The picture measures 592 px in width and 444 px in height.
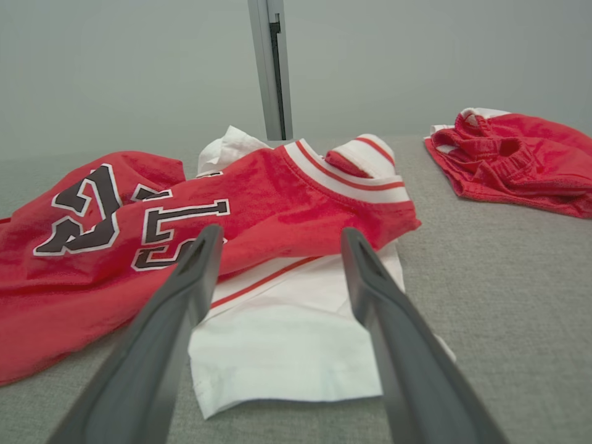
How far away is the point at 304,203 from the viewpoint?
0.22m

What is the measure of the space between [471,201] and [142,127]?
0.73 meters

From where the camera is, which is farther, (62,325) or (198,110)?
(198,110)

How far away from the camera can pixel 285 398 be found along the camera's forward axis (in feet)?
0.46

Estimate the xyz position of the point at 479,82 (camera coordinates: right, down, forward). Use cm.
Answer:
(36.5, -27.9, 59.7)

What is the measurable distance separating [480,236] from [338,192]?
0.12 m

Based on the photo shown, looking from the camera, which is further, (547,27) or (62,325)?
(547,27)

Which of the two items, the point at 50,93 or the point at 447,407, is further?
the point at 50,93

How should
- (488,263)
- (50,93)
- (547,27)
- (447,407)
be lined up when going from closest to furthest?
1. (447,407)
2. (488,263)
3. (547,27)
4. (50,93)

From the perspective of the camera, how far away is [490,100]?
614 millimetres

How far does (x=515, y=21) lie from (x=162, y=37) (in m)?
0.67

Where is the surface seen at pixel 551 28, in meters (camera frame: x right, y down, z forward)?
(0.462, -0.349, 0.528)

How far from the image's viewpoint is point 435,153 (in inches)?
13.18

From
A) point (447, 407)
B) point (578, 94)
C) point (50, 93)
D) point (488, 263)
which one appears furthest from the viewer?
point (50, 93)

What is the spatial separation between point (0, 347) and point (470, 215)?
13.19 inches

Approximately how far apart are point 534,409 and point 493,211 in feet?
0.51

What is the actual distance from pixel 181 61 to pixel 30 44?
0.36m

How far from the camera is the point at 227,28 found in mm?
578

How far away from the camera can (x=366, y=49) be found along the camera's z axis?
0.58 metres

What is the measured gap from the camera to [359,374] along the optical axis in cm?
14.5

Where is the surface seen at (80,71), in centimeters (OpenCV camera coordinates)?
(-49.1, -34.5, 64.9)

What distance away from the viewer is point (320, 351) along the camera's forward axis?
154 millimetres

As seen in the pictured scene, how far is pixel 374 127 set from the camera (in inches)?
26.49
